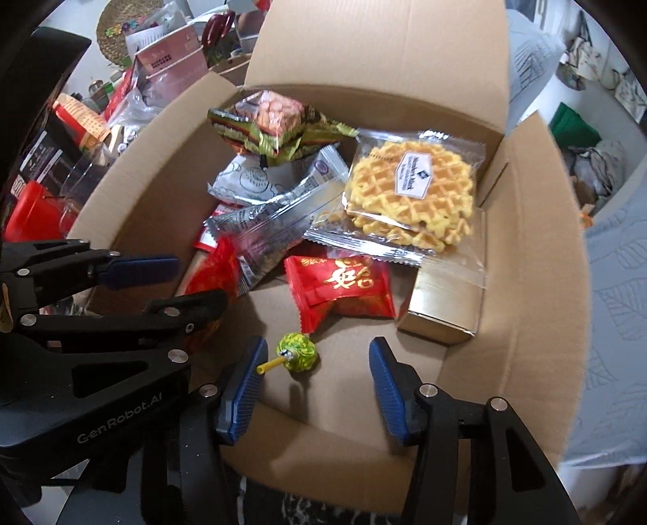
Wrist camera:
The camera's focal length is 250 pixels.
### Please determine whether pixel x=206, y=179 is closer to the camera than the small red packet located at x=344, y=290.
no

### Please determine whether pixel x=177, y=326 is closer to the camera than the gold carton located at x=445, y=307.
yes

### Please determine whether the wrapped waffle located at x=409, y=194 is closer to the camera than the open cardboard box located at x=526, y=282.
no

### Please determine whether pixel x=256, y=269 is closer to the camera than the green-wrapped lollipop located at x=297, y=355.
no

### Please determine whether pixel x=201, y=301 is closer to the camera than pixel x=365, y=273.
yes

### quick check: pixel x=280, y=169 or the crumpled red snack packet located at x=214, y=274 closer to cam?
the crumpled red snack packet located at x=214, y=274

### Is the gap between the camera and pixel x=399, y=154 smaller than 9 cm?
no

